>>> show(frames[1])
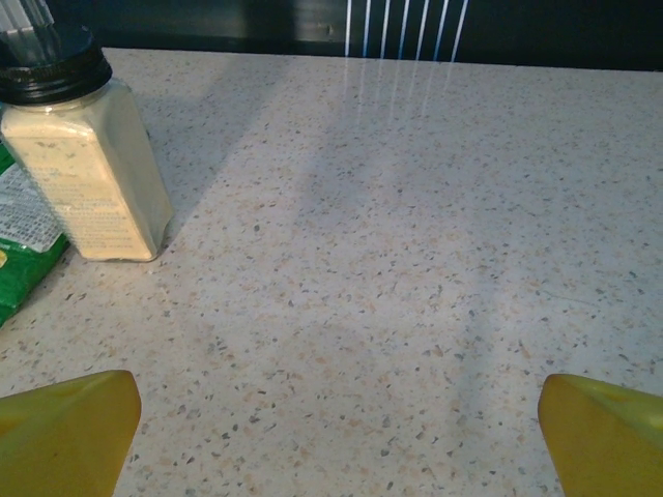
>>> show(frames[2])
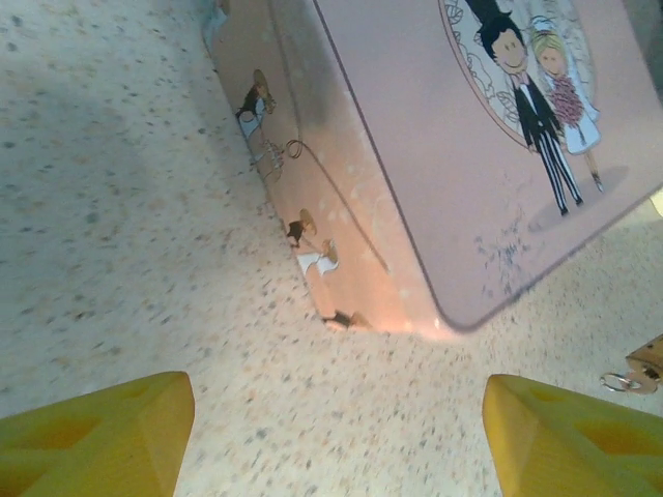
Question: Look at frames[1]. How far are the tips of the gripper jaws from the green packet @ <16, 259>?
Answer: 19.0 centimeters

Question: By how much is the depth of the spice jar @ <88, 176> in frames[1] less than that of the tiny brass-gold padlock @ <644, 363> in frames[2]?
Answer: 3.2 centimeters

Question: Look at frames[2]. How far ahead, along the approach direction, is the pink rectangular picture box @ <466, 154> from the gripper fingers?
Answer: 8.6 centimeters

